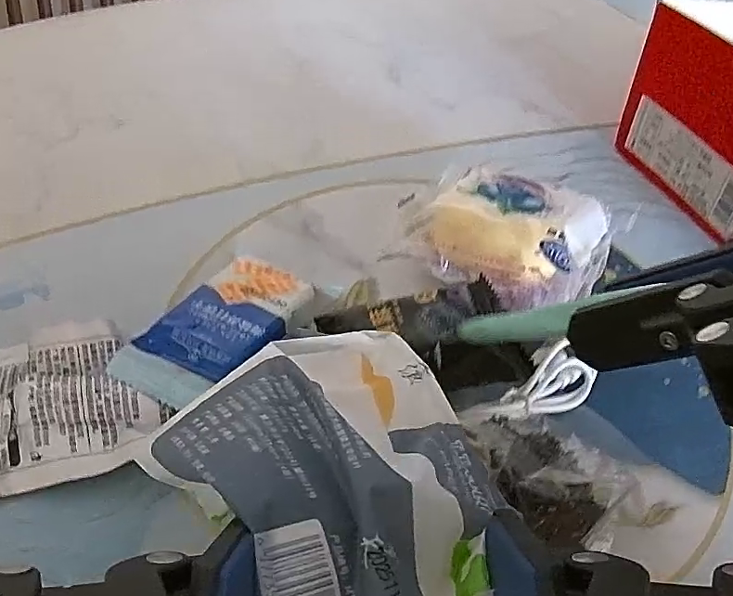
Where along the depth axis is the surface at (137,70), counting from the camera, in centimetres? roughly 44.3 centimetres
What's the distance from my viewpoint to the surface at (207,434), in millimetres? roughly 152 millimetres
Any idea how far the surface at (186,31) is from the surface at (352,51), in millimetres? roughly 129 millimetres
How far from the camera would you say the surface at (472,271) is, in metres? roughly 0.293 metres
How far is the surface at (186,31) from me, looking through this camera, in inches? roughly 19.5 inches
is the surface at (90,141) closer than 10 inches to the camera no
